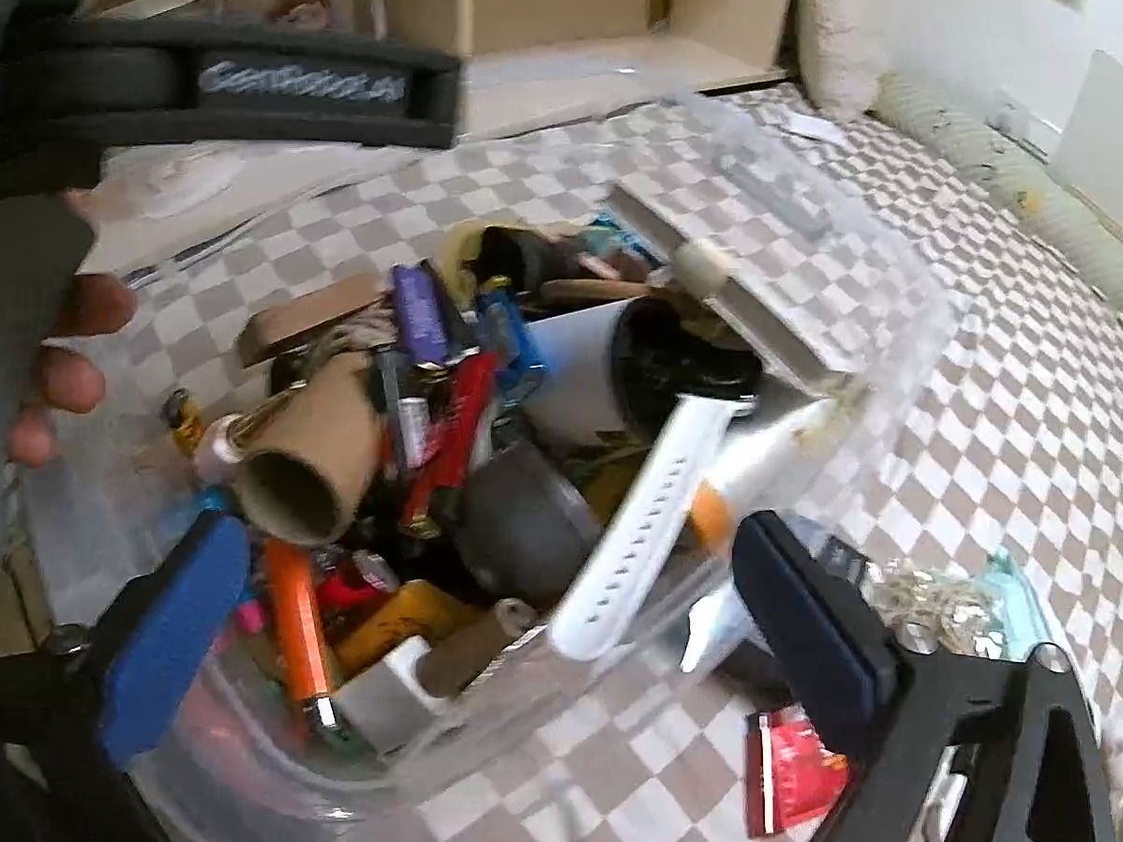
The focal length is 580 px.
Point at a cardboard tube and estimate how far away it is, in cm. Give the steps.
Location: (301, 506)
Edge pixels: (273, 417), (370, 478)
Span in pixels = sqrt((370 - 273)^2 + (478 - 417)^2) = 115 px
Real span: about 4.0 cm
Distance = focal length * real span / span in pixels = 580 * 4.0 / 115 = 20.2 cm
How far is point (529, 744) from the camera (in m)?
0.249
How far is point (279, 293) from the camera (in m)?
0.447
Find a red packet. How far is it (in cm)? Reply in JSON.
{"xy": [796, 777], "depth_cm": 22.4}
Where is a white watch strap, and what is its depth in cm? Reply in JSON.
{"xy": [592, 616], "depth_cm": 15.5}
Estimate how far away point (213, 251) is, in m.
0.480
